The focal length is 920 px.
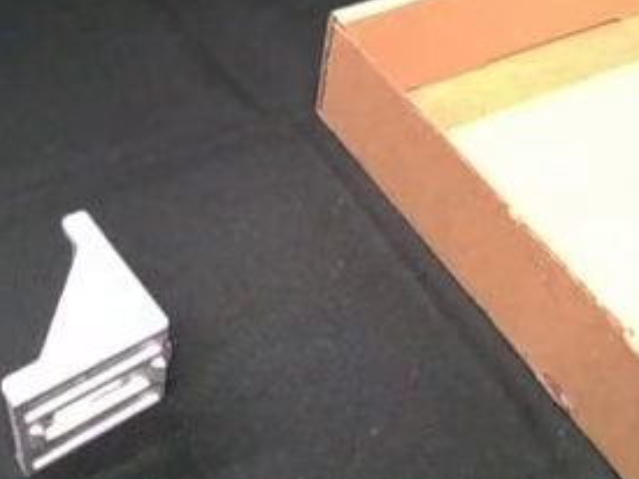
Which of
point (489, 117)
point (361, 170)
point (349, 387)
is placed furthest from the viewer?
point (489, 117)

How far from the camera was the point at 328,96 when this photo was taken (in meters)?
0.292

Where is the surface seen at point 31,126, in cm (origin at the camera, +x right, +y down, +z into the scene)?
(-9.2, -3.6, 28.4)

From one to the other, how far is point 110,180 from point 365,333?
0.296ft

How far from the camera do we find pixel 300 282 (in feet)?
0.852

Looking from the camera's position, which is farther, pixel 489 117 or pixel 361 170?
pixel 489 117

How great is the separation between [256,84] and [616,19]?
0.143 metres

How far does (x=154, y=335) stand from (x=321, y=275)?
0.232 feet

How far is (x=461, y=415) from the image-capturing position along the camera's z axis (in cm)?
24.0

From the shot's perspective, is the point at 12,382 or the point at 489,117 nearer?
the point at 12,382

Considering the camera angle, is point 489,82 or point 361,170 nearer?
point 361,170

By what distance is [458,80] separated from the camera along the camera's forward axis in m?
0.323

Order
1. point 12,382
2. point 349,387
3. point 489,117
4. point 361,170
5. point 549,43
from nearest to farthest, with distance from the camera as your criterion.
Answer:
point 12,382, point 349,387, point 361,170, point 489,117, point 549,43

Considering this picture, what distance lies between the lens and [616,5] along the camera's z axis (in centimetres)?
34.9

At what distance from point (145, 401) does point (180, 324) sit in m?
0.028

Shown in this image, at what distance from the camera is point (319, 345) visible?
0.247 meters

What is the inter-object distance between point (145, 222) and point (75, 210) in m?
0.021

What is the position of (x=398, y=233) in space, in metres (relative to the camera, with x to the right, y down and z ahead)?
(0.023, -0.002, 0.276)

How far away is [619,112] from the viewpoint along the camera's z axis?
1.059 feet

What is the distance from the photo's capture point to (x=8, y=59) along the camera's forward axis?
0.302 metres

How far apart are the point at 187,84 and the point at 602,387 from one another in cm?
16.2

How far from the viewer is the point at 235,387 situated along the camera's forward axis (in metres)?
0.235

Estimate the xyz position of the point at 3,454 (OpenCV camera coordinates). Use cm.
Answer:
(-7.6, 5.2, 21.4)
